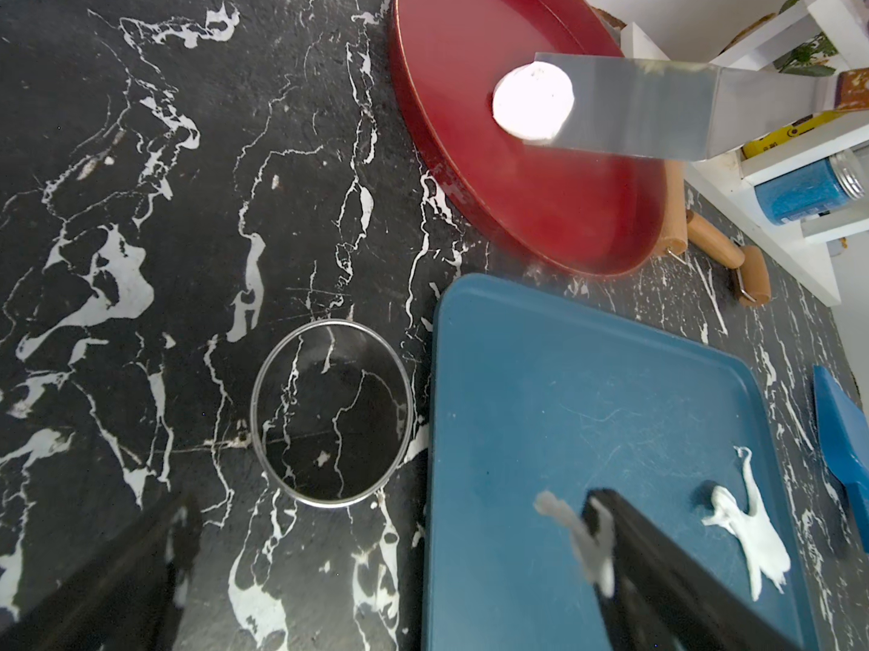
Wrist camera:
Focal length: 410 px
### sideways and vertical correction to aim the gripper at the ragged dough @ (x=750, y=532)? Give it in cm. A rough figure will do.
right by 29, then down by 23

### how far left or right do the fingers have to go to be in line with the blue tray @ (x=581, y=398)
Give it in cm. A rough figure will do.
right by 13

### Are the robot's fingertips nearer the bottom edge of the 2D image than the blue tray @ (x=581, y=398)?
yes

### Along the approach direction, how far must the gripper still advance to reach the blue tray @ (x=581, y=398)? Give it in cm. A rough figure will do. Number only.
15

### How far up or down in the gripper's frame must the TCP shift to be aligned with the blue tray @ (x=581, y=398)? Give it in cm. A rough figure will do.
down by 11

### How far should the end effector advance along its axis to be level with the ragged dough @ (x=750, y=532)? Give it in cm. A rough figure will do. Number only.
14

